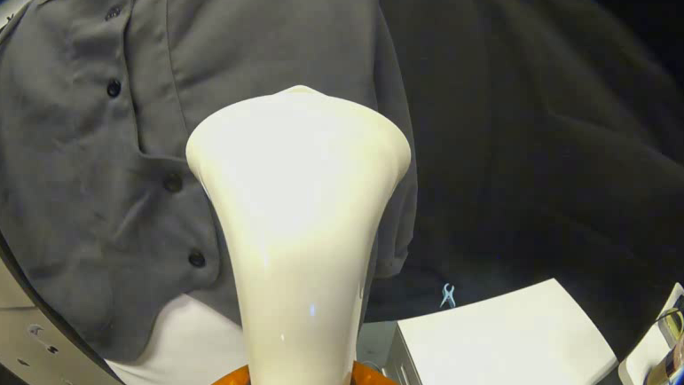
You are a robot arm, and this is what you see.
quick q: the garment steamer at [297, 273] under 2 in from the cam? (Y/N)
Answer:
N
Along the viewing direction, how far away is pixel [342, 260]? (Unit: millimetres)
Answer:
Around 105 mm
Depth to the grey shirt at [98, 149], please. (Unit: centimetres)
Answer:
Around 18.1 cm
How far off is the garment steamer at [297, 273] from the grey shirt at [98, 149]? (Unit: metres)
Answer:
Around 0.228 m
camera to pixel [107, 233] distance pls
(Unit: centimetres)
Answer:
Around 19.9 cm
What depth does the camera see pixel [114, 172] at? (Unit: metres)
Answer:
Around 0.188 m
